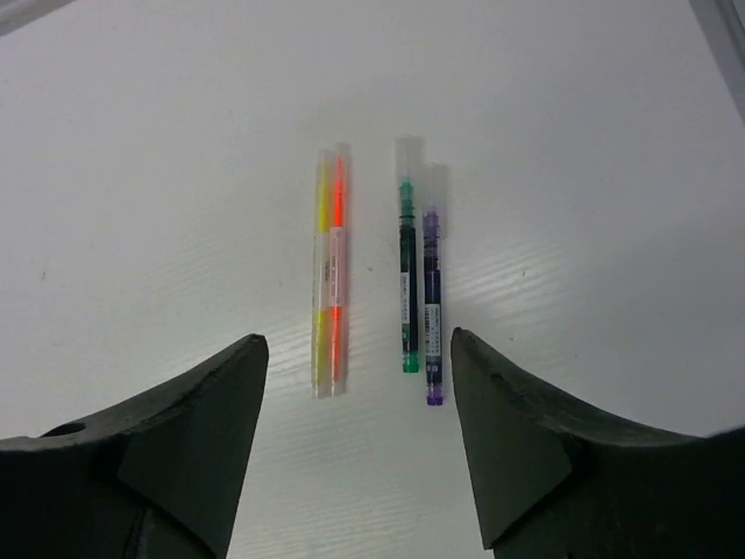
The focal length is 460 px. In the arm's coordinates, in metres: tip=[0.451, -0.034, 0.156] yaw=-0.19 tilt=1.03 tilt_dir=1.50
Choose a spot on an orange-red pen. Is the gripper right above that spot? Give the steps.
Orange-red pen: pixel (338, 233)
Spot straight below the gripper: (407, 345)
Error right in the picture ≈ -0.041 m
Error up in the picture ≈ 0.069 m
Picture right, in the arm's axes = (cos(yaw), sin(yaw)) = (cos(-0.19), sin(-0.19)) = (0.982, -0.189)
Picture up, in the arm's axes = (-sin(yaw), cos(yaw)) = (0.189, 0.982)
Move = error right × picture right + error up × picture up = -0.041 × (0.982, -0.189) + 0.069 × (0.189, 0.982) = (-0.027, 0.076) m
Target = tip + move = (0.451, -0.034) + (-0.027, 0.076) = (0.424, 0.042) m
Length of the move = √((-0.027)² + 0.076²) = 0.081 m
Lined up (within 0.02 m)? 0.081 ≥ 0.02, so no
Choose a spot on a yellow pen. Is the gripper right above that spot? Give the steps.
Yellow pen: pixel (319, 344)
Spot straight below the gripper: (407, 345)
Error right in the picture ≈ -0.053 m
Error up in the picture ≈ 0.001 m
Picture right, in the arm's axes = (cos(yaw), sin(yaw)) = (cos(-0.19), sin(-0.19)) = (0.982, -0.189)
Picture up, in the arm's axes = (-sin(yaw), cos(yaw)) = (0.189, 0.982)
Move = error right × picture right + error up × picture up = -0.053 × (0.982, -0.189) + 0.001 × (0.189, 0.982) = (-0.052, 0.011) m
Target = tip + move = (0.451, -0.034) + (-0.052, 0.011) = (0.399, -0.023) m
Length of the move = √((-0.052)² + 0.011²) = 0.053 m
Lined up (within 0.02 m)? 0.053 ≥ 0.02, so no
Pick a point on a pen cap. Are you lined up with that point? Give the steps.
Pen cap: pixel (435, 183)
Spot straight below the gripper: (407, 345)
Error right in the picture ≈ 0.020 m
Error up in the picture ≈ 0.096 m
Picture right, in the arm's axes = (cos(yaw), sin(yaw)) = (cos(-0.19), sin(-0.19)) = (0.982, -0.189)
Picture up, in the arm's axes = (-sin(yaw), cos(yaw)) = (0.189, 0.982)
Move = error right × picture right + error up × picture up = 0.020 × (0.982, -0.189) + 0.096 × (0.189, 0.982) = (0.038, 0.090) m
Target = tip + move = (0.451, -0.034) + (0.038, 0.090) = (0.489, 0.056) m
Length of the move = √(0.038² + 0.090²) = 0.098 m
Lined up (within 0.02 m)? 0.098 ≥ 0.02, so no
